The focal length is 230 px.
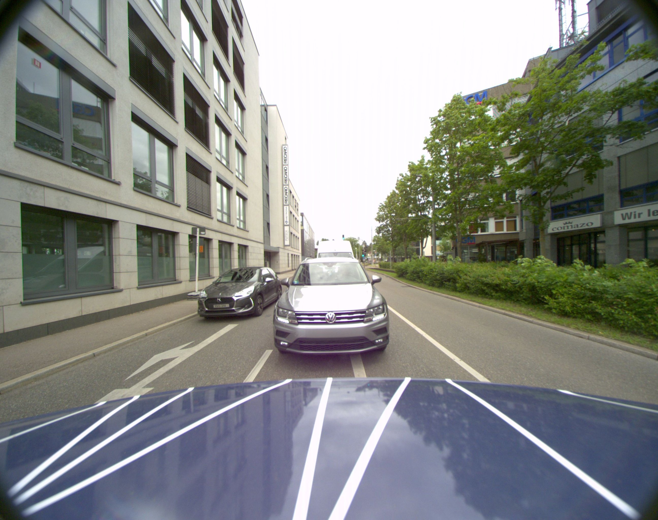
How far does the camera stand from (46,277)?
5.15m

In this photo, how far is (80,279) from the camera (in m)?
5.82

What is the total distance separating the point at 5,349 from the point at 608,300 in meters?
11.6

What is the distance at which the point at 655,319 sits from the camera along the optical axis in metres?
3.87

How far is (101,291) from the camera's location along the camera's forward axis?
20.8ft

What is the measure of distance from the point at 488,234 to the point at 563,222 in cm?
1278

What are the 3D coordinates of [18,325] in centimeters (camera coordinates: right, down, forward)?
(-609, 122, 452)

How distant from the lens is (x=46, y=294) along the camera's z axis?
5.12 meters

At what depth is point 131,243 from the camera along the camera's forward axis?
713 cm

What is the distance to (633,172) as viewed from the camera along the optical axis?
38.4 ft

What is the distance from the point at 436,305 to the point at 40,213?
1105 centimetres

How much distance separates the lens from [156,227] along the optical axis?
814 cm

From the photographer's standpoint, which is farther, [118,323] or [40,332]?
[118,323]

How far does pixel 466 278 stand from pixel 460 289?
0.56 m

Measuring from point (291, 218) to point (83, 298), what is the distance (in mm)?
31539

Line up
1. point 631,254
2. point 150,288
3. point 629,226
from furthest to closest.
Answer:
point 631,254, point 629,226, point 150,288

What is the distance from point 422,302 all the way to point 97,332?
33.0ft

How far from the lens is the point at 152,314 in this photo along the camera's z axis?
7.62 metres

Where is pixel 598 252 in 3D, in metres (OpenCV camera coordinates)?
(18.21, -0.66, 15.69)

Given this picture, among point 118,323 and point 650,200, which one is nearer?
point 118,323

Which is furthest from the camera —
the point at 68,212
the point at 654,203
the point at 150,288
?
the point at 654,203

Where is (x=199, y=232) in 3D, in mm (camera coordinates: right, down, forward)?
(-5515, -1253, 9729)

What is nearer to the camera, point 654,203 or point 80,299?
point 80,299
